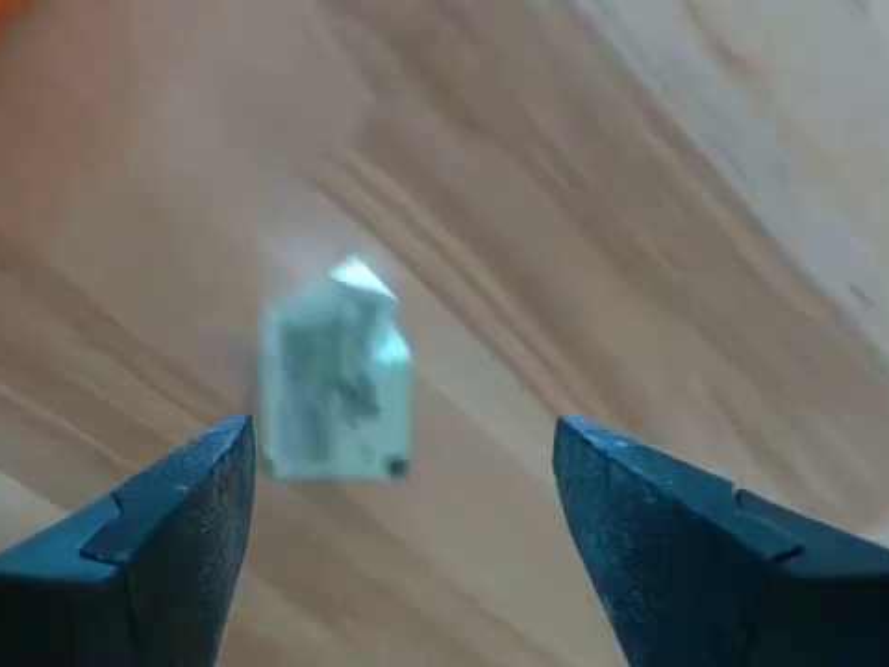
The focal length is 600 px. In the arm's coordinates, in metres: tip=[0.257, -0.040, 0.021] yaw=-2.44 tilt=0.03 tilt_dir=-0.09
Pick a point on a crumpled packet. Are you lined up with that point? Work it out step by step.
Crumpled packet: at (338, 378)
Spot straight below the gripper: (405, 366)
Gap right in the picture ≈ -0.016 m
Gap up in the picture ≈ -0.003 m
Picture right, in the arm's axes = (cos(yaw), sin(yaw)) = (cos(-2.44), sin(-2.44)) = (-0.764, -0.645)
Picture up, in the arm's axes = (-sin(yaw), cos(yaw)) = (0.645, -0.764)
Move = gap right * picture right + gap up * picture up = -0.016 * (-0.764, -0.645) + (-0.003) * (0.645, -0.764) = (0.010, 0.013) m
Goal = tip + move = (0.257, -0.040) + (0.010, 0.013) = (0.267, -0.027) m
Distance to move = sqrt(0.010^2 + 0.013^2) = 0.016 m
Lined up (within 0.02 m)? 0.016 < 0.02, so yes
